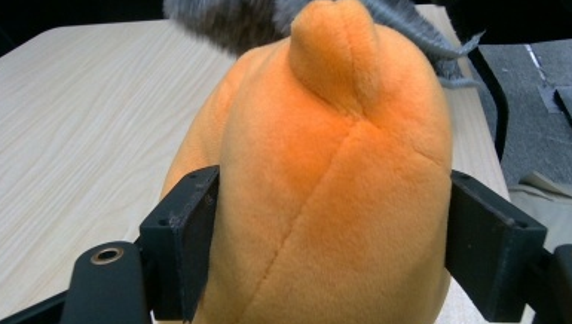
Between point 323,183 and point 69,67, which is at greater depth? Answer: point 69,67
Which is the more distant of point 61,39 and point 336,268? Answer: point 61,39
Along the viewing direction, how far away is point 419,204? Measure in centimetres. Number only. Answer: 7.1
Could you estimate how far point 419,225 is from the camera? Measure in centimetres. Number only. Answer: 7.1
